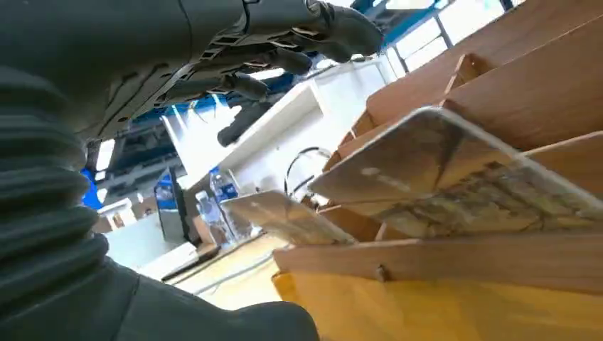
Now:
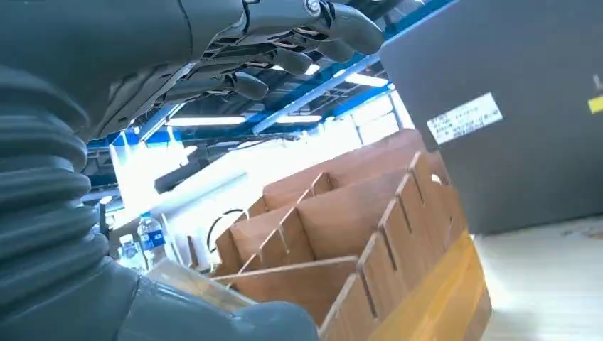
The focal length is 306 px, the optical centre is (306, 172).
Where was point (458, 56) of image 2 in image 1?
out of view
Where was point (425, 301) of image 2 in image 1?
out of view
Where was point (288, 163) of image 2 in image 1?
[360, 90]
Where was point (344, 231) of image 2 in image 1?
[539, 113]
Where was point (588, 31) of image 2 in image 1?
out of view
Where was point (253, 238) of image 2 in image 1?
hidden
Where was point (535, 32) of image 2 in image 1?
out of view
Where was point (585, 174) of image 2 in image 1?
out of view
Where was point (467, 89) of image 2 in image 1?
out of view
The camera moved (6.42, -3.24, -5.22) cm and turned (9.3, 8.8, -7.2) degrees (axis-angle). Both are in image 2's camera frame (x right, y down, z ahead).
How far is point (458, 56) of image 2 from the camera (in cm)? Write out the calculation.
In image 1: out of view, so can't triangulate
Depth ~ 28.2 cm
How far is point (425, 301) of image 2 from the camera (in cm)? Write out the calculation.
In image 1: out of view, so can't triangulate
Depth ~ 14.9 cm
